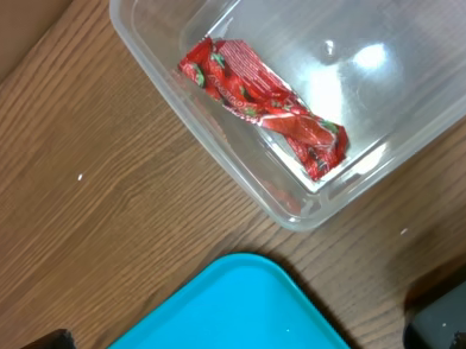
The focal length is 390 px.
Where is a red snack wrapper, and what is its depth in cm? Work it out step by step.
Location: (221, 64)
Edges: (198, 44), (337, 162)
Span in the image = sqrt((337 - 198)^2 + (162 - 44)^2) = 182 px
True span: about 13.1 cm
Depth = focal length * true span / span in the image = 390 * 13.1 / 182 = 28.1 cm
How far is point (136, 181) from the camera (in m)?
0.356
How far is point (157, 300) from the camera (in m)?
0.367
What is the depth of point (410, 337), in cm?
31.4
